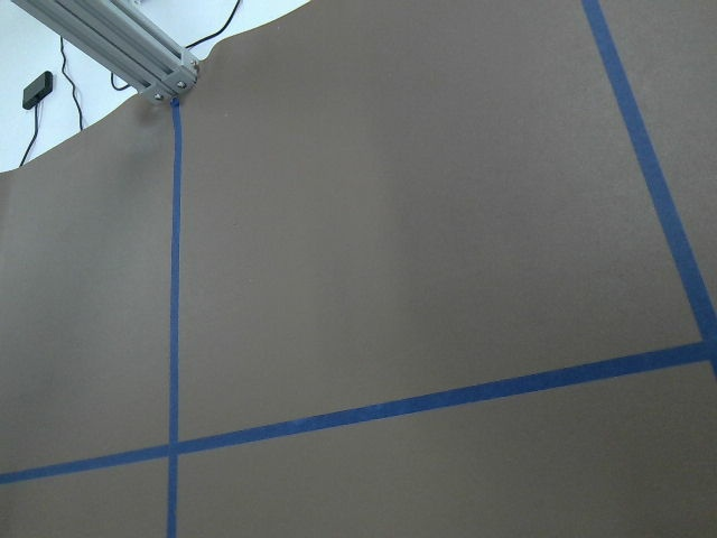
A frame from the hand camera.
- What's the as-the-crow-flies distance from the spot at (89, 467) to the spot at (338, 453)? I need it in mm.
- roughly 264 mm
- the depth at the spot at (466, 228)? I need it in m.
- It's roughly 0.363 m from the lens.
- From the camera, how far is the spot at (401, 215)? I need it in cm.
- I'd say 39.1 cm.
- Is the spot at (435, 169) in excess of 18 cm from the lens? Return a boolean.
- True
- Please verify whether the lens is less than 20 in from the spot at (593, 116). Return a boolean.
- True
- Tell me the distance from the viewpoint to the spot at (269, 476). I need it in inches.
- That's 14.9 in.
